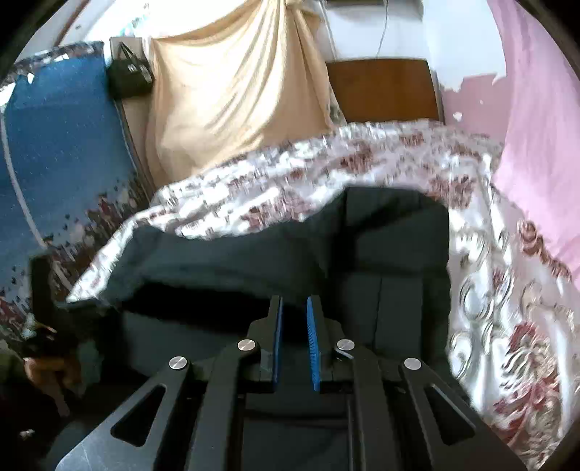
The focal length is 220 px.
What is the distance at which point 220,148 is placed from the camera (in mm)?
1039

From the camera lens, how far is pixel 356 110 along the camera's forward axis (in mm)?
1205

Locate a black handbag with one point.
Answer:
[128, 78]

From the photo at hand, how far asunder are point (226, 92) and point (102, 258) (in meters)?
1.095

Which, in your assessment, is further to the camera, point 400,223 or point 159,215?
point 159,215

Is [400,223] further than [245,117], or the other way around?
[245,117]

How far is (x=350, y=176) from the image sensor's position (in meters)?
0.547

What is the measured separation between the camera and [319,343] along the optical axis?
0.075 metres

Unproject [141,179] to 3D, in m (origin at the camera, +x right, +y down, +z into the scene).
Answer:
(-0.932, -0.407, 1.116)

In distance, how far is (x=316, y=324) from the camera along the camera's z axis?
0.279ft

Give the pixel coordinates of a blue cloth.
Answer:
(61, 145)

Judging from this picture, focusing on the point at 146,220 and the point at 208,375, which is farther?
the point at 146,220

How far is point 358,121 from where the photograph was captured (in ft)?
4.064

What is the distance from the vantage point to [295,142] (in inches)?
43.43

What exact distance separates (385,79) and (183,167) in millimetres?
1357

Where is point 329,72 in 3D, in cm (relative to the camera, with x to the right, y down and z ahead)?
(24.9, -112.4, 111.2)

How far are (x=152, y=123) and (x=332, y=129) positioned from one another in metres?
1.150

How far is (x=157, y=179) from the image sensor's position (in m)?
1.195

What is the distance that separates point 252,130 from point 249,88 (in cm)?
30.6
